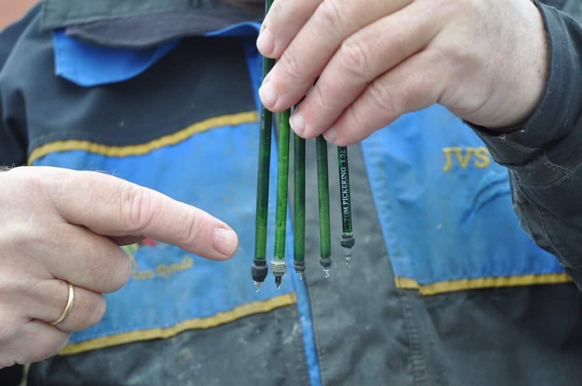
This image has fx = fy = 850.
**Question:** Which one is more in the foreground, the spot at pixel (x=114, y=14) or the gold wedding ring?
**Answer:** In this photo, of the spot at pixel (x=114, y=14) and the gold wedding ring, the one closer to the camera is the gold wedding ring.

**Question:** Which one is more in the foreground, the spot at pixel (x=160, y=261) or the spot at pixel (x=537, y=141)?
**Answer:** In this photo, of the spot at pixel (x=160, y=261) and the spot at pixel (x=537, y=141), the one closer to the camera is the spot at pixel (x=537, y=141).

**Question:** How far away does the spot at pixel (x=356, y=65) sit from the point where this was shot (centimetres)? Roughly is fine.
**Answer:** The spot at pixel (x=356, y=65) lies at roughly 32 cm from the camera.

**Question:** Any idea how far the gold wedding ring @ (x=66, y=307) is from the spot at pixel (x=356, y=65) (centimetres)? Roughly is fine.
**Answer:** distance from the gold wedding ring @ (x=66, y=307) to the spot at pixel (x=356, y=65) is roughly 15 cm

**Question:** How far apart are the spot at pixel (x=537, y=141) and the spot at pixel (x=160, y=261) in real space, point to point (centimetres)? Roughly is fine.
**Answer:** The spot at pixel (x=160, y=261) lies at a distance from the spot at pixel (x=537, y=141) of about 22 cm.

